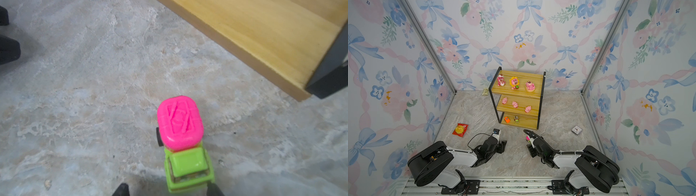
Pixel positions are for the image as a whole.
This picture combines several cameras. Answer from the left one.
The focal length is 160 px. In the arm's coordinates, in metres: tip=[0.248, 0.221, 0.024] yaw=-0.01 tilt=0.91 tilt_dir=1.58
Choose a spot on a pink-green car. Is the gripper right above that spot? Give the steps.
Pink-green car: pixel (183, 147)
Spot straight below the gripper: (165, 190)
Gap right in the picture ≈ 0.010 m
Gap up in the picture ≈ 0.021 m
Picture right, in the arm's axes = (cos(yaw), sin(yaw)) = (cos(-0.01), sin(-0.01)) = (1.000, -0.010)
Picture up, in the arm's axes = (-sin(yaw), cos(yaw)) = (0.010, 1.000)
Move = gap right · picture right + gap up · picture up = 0.010 · (1.000, -0.010) + 0.021 · (0.010, 1.000) = (0.010, 0.021) m
Target = tip + move = (0.248, 0.221) + (0.010, 0.021) = (0.258, 0.242) m
Length of the move = √(0.010² + 0.021²) = 0.023 m
Lined up (within 0.02 m)? 0.023 ≥ 0.02, so no
